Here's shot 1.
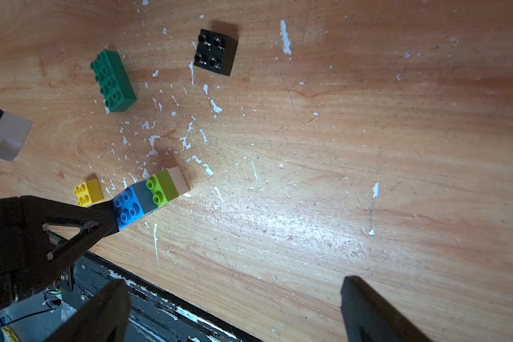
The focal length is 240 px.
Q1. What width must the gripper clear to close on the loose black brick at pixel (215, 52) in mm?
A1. Best guess: 37 millimeters.

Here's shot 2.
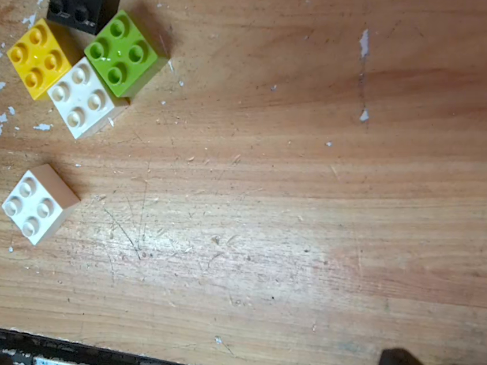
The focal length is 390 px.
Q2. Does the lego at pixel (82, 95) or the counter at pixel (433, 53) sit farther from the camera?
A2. The lego is the farther one.

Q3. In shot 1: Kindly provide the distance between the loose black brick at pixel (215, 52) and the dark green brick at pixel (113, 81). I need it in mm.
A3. Estimated: 144 millimeters.

